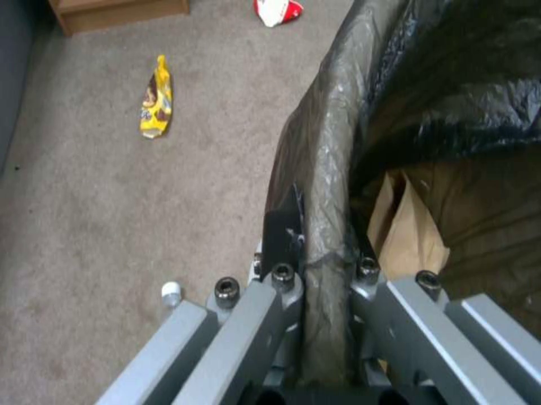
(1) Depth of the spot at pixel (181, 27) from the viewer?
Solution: 903 mm.
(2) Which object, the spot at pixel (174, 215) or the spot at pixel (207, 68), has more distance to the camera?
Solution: The spot at pixel (207, 68).
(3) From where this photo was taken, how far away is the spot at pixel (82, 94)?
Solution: 763 mm.
